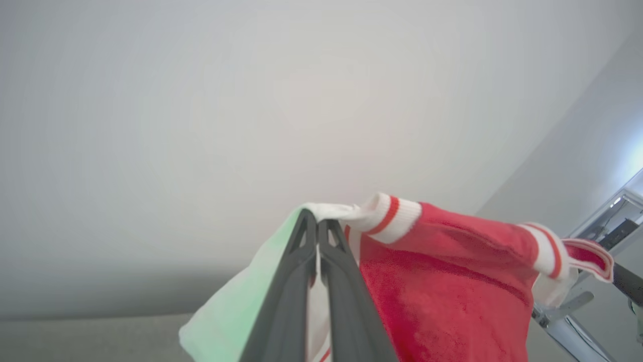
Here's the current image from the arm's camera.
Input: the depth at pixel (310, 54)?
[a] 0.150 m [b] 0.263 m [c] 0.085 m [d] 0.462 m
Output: [b]
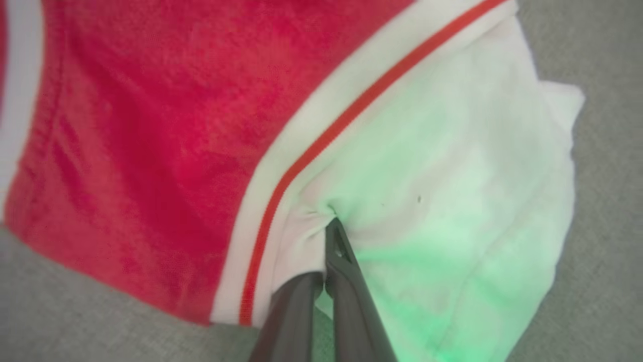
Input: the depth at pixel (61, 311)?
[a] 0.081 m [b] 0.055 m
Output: [a]
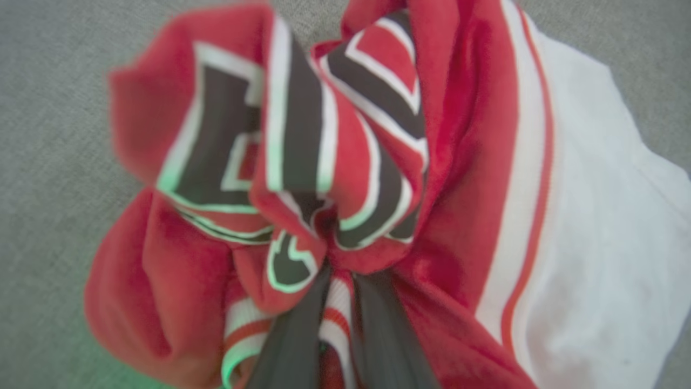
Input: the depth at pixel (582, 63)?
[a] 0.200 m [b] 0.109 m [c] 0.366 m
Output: [b]
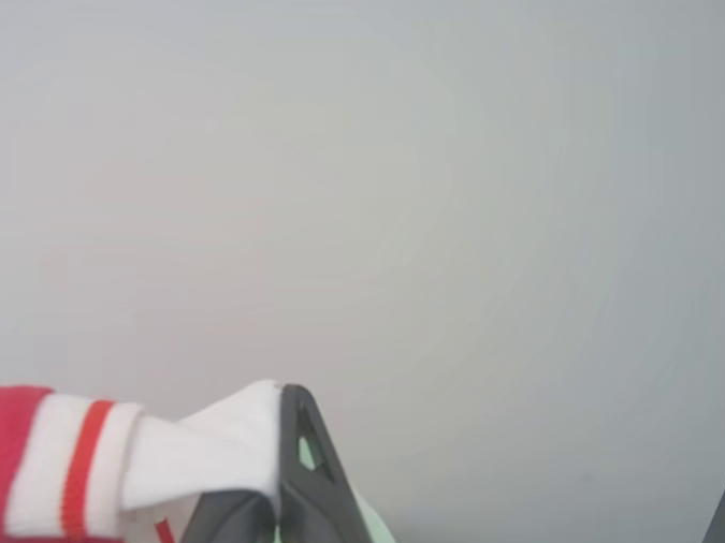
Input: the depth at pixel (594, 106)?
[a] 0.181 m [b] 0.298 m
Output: [b]
